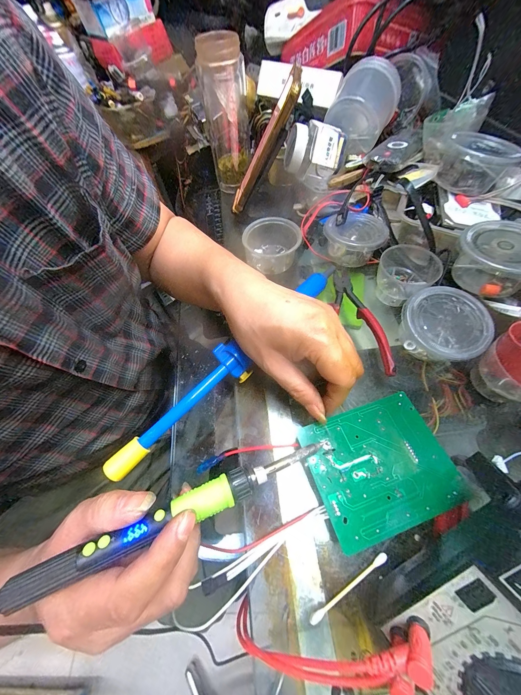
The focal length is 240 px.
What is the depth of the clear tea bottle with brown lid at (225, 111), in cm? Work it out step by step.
Opposite edges: (213, 30), (233, 193)
Real span ≈ 25.3 cm
Span in pixels = √((233 - 213)² + (193 - 30)²) = 164 px
Distance from the camera = focal length · real span / span in pixels = 240 · 25.3 / 164 = 37.0 cm
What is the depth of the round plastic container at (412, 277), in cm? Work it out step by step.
Opposite edges: (376, 275), (442, 275)
Real span ≈ 8.0 cm
Span in pixels = 442 - 376 = 66 px
Distance from the camera = focal length · real span / span in pixels = 240 · 8.0 / 66 = 29.1 cm
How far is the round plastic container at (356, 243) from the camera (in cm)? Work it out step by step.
Opposite edges: (324, 235), (389, 235)
Real span ≈ 8.8 cm
Span in pixels = 389 - 324 = 65 px
Distance from the camera = focal length · real span / span in pixels = 240 · 8.8 / 65 = 32.5 cm
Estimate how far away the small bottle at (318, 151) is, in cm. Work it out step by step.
Opposite edges: (315, 120), (315, 191)
Real span ≈ 9.8 cm
Span in pixels = 191 - 120 = 71 px
Distance from the camera = focal length · real span / span in pixels = 240 · 9.8 / 71 = 33.1 cm
